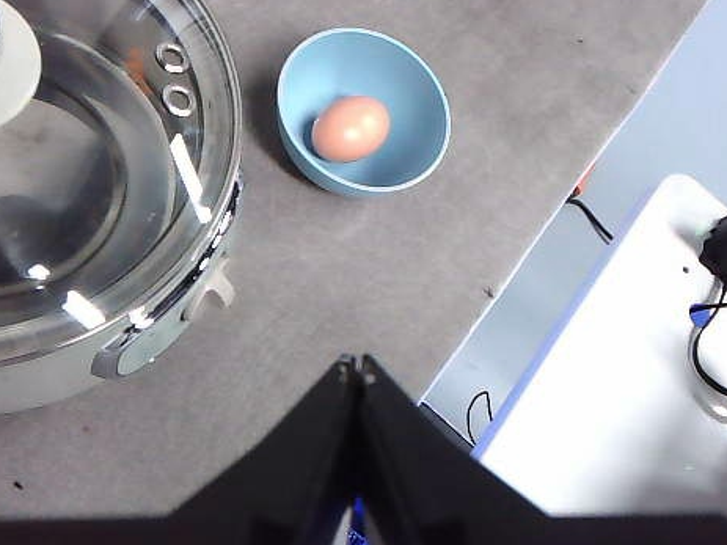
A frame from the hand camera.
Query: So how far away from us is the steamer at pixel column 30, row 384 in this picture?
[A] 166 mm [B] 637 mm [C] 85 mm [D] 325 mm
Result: D
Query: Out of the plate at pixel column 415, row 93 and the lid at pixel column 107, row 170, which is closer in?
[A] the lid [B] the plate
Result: A
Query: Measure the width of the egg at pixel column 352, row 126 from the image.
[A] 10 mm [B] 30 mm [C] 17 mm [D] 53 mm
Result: D
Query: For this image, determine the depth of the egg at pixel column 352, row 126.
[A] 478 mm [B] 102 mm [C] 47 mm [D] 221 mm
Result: A
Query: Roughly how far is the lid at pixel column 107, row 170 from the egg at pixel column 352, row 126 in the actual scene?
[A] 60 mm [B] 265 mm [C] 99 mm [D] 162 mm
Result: D
